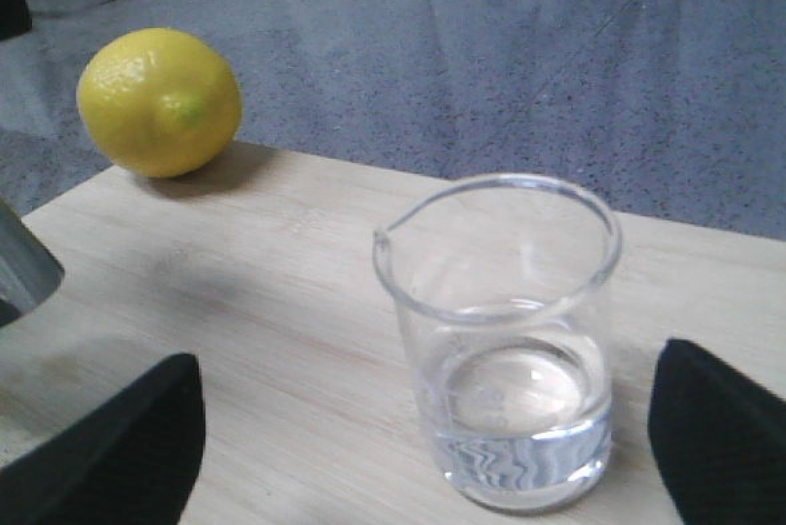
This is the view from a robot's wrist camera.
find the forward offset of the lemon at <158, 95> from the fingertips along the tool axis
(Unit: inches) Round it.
~6 inches

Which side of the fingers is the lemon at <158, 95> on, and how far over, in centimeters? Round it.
11 centimeters to the left

